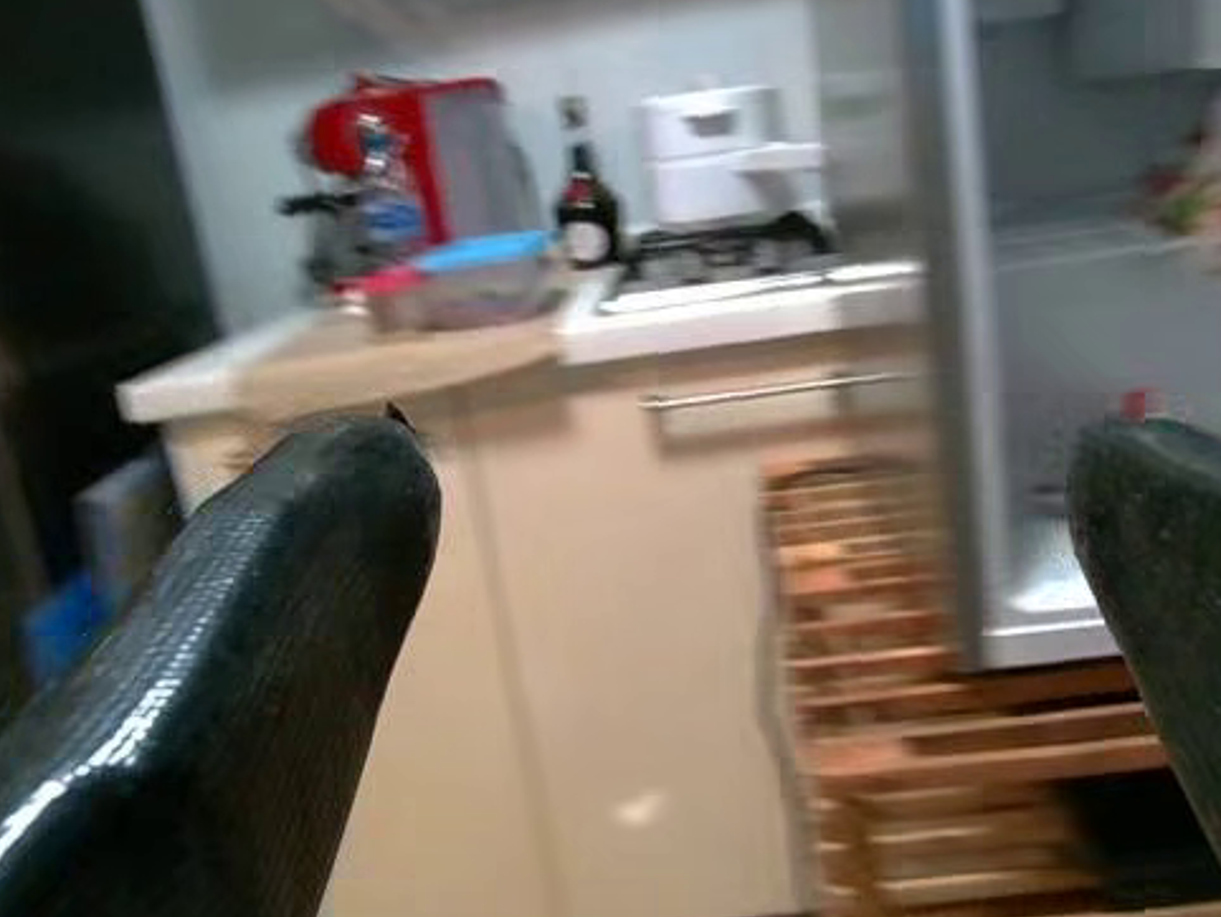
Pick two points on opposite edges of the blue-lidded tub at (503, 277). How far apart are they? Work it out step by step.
Physical span ≈ 12.7 cm
Edges: (426, 290), (551, 270)
Apparent span = √((551 − 426)² + (290 − 270)²) = 127 px
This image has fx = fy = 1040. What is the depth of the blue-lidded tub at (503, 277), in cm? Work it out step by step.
Depth = focal length × physical span ÷ apparent span = 1040 × 12.7 ÷ 127 = 104.0 cm
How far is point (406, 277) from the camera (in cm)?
101.9
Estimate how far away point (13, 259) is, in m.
0.995
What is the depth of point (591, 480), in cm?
100.8
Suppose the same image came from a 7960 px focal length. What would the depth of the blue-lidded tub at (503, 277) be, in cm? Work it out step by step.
Depth = focal length × physical span ÷ apparent span = 7960 × 12.7 ÷ 127 = 796.0 cm
